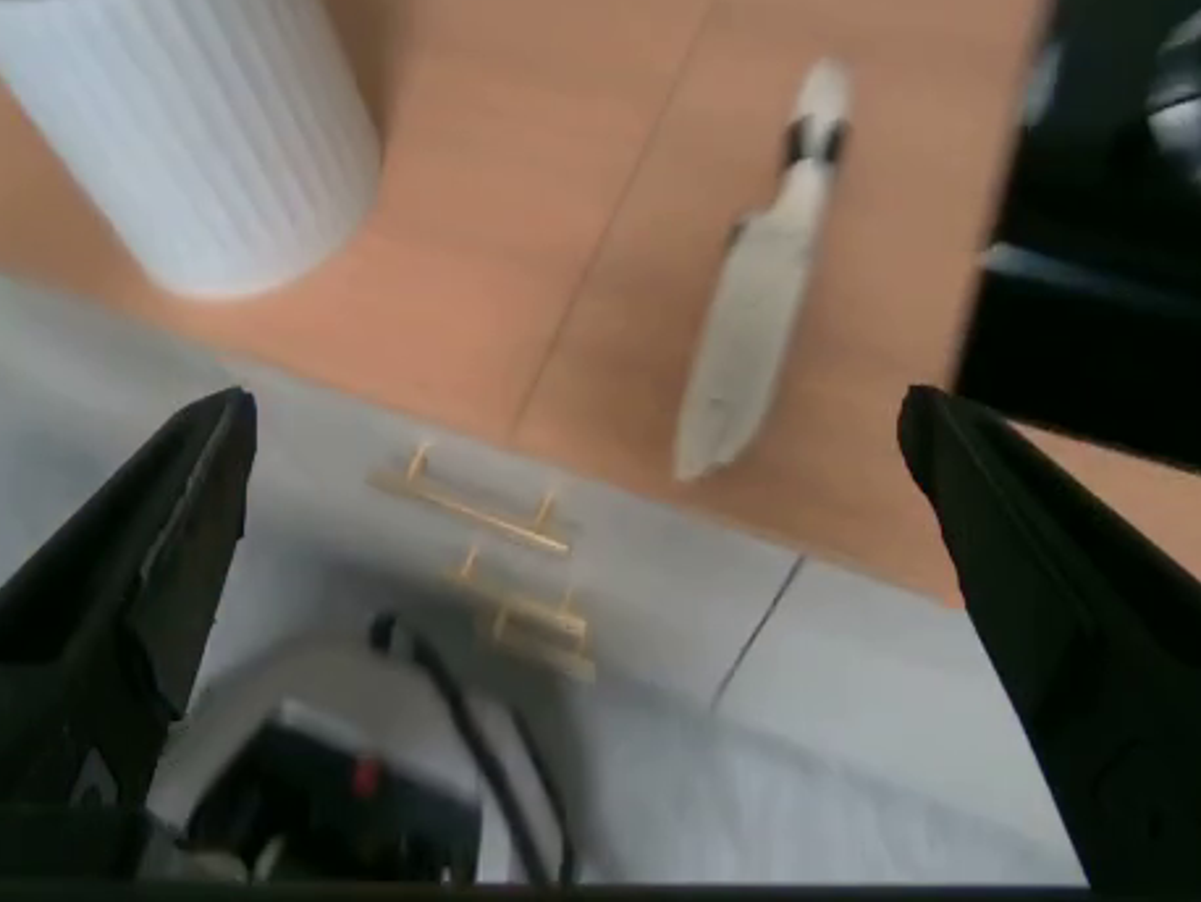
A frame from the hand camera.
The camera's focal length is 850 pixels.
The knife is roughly 4.2 centimeters across.
